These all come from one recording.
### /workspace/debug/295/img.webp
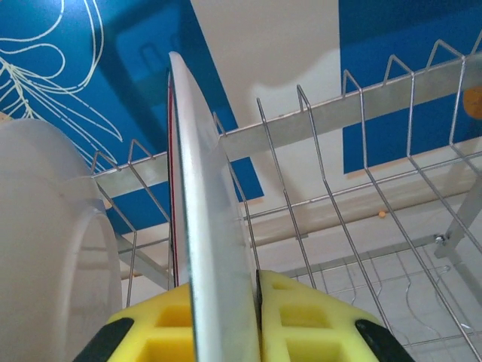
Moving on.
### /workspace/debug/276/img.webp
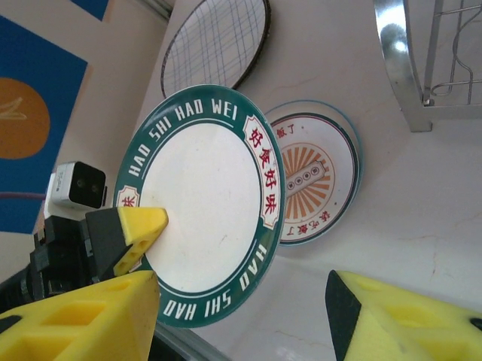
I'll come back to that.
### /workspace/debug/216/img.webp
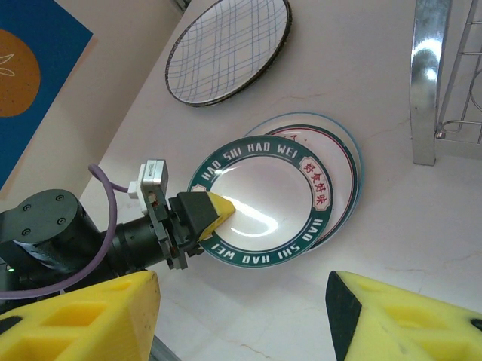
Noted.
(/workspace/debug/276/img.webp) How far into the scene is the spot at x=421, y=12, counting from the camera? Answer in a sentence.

Measured from the camera, the spot at x=421, y=12 is 36.3 centimetres away.

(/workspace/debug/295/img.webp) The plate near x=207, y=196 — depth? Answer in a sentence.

Measured from the camera, the plate near x=207, y=196 is 5.5 centimetres away.

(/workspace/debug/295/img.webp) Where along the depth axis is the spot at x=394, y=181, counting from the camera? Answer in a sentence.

The range from the camera to the spot at x=394, y=181 is 47.3 centimetres.

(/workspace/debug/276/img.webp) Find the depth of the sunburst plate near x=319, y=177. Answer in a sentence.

Looking through the camera, the sunburst plate near x=319, y=177 is about 38.6 centimetres away.

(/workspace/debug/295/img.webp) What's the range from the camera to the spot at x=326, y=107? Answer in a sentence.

The depth at the spot at x=326, y=107 is 21.1 centimetres.

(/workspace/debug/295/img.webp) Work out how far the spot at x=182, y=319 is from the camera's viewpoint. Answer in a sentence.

The range from the camera to the spot at x=182, y=319 is 7.0 centimetres.

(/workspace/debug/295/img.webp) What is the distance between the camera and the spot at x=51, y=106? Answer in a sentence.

The camera's distance to the spot at x=51, y=106 comes out to 30.3 centimetres.

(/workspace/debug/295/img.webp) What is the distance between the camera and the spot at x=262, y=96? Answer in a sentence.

The spot at x=262, y=96 is at a depth of 32.5 centimetres.

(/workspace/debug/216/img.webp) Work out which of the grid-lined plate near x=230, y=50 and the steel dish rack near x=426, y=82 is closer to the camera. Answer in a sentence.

Between the steel dish rack near x=426, y=82 and the grid-lined plate near x=230, y=50, the nearer to the camera turns out to be the steel dish rack.

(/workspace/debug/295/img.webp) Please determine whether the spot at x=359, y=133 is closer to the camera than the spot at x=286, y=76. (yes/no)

no

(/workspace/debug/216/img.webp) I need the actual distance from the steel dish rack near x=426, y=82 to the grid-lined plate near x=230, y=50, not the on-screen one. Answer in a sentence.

The straight-line distance between the steel dish rack near x=426, y=82 and the grid-lined plate near x=230, y=50 is 38.8 centimetres.

